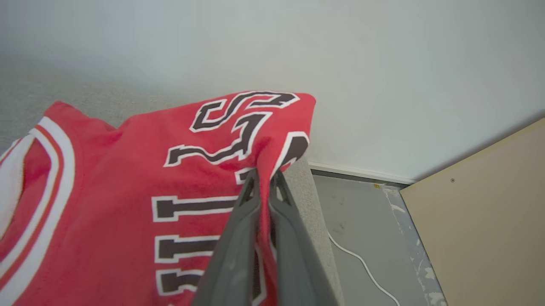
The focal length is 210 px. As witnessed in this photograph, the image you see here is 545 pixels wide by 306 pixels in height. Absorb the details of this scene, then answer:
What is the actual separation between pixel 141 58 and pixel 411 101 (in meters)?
0.560

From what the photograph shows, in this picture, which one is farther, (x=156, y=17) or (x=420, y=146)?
(x=420, y=146)

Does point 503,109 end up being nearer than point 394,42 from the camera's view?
No

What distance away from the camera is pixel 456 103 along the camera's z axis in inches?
19.09

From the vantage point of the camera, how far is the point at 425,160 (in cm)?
68.7

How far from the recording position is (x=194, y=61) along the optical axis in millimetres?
362

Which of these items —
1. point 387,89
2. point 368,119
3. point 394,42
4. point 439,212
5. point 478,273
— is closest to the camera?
point 394,42

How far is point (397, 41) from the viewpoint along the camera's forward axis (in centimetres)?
36.1

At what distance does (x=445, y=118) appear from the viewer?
20.70 inches

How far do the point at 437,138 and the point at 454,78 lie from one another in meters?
0.216

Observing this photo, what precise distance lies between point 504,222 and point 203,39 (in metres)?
0.868

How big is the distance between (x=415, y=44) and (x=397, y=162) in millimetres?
400

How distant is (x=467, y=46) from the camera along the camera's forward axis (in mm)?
366

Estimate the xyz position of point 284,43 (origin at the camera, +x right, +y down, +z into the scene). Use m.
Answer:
(0.019, -0.214, 0.354)

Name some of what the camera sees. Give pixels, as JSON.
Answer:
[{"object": "garment", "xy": [127, 178]}]

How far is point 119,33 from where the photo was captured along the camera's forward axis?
0.312 m

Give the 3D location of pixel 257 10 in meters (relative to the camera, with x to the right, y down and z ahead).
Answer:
(-0.024, -0.239, 0.311)

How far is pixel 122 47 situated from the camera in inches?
12.95
